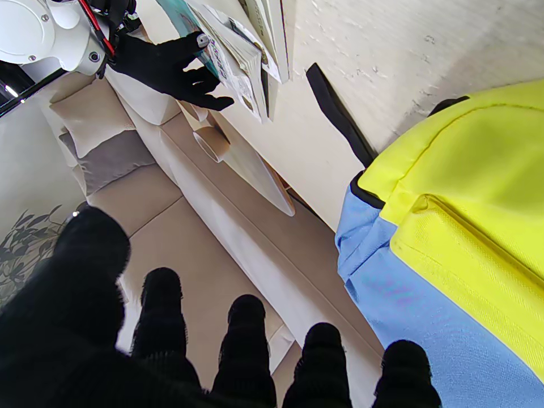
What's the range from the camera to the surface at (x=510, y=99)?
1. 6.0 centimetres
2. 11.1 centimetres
2. 11.1 centimetres
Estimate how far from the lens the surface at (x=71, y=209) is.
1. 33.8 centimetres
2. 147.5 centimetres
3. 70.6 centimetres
3. 70.6 centimetres
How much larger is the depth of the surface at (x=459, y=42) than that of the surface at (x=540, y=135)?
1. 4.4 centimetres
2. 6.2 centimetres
2. 6.2 centimetres
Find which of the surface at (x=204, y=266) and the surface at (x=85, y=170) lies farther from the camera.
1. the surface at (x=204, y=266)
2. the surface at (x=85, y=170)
2. the surface at (x=85, y=170)
